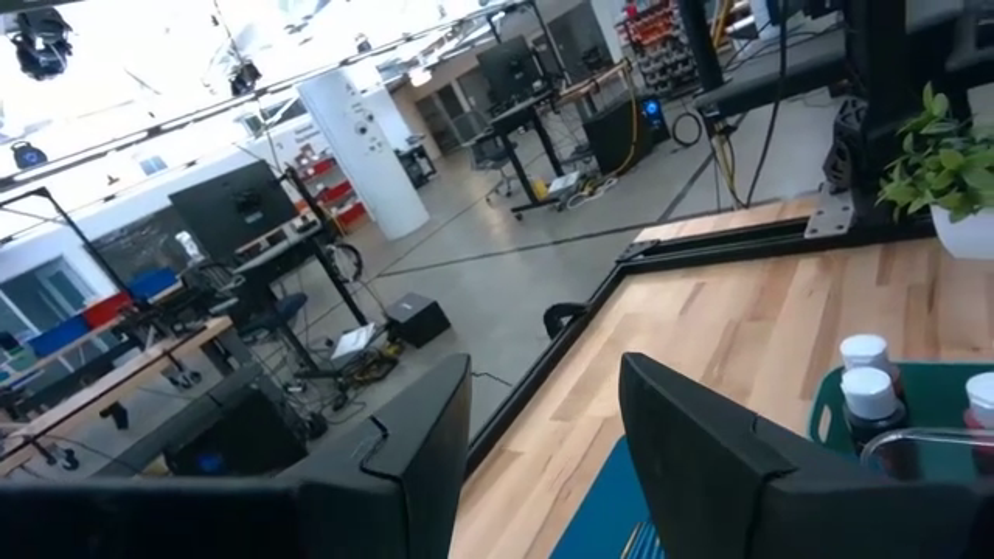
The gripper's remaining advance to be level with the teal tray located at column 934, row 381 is 8 inches.
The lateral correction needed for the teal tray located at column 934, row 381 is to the right.
